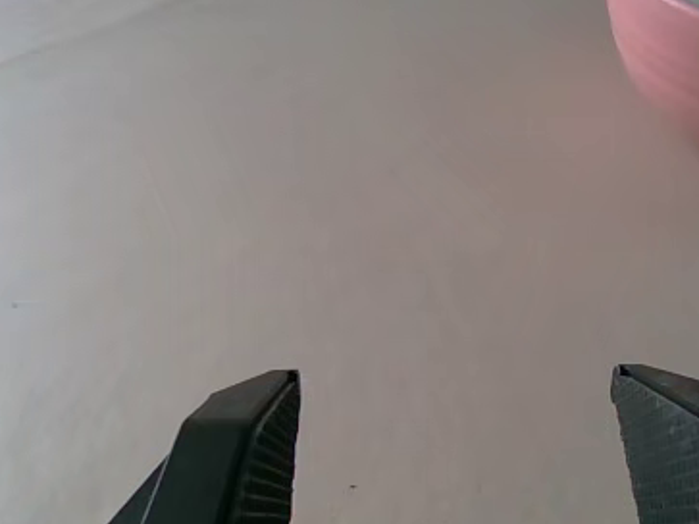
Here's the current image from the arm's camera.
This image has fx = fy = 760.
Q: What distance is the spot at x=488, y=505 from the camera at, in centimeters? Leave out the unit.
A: 15.4
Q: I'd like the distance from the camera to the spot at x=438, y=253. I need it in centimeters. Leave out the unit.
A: 21.0
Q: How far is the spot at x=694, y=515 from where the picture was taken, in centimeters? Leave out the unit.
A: 7.3
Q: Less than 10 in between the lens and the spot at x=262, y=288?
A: Yes.
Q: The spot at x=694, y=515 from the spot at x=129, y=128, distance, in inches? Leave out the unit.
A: 9.5
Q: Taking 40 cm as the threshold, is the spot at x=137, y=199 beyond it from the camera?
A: No.
